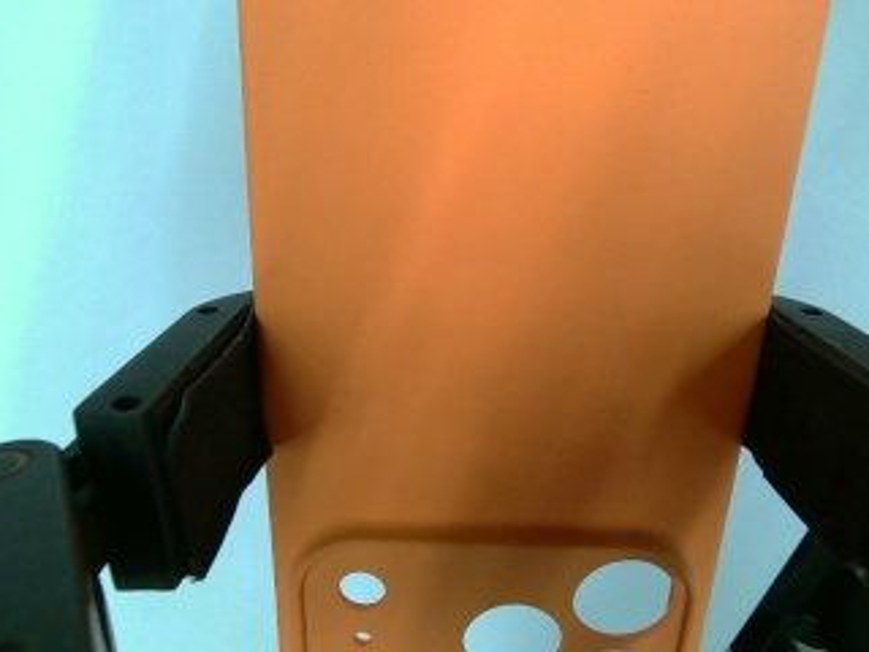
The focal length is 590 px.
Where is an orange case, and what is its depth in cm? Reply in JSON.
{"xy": [522, 156], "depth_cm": 7.3}
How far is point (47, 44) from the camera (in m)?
0.177
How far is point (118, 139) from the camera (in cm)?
18.5
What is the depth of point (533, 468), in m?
0.087
